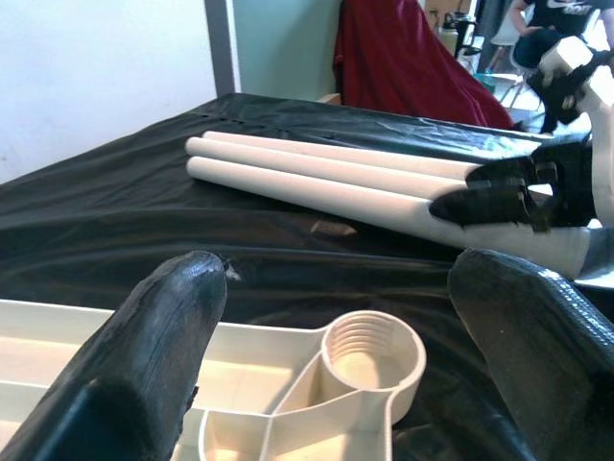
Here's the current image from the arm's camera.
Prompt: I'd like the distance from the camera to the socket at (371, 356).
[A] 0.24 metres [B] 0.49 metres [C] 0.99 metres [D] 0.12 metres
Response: A

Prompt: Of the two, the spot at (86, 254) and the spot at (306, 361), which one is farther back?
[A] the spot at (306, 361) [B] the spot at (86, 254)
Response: B

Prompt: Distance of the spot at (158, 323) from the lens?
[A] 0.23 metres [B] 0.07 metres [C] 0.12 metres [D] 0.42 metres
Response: B

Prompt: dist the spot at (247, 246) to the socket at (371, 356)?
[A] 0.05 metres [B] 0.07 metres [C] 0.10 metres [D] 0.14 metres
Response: D

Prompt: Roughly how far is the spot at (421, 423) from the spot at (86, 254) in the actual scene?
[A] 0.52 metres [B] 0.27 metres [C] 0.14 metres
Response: B

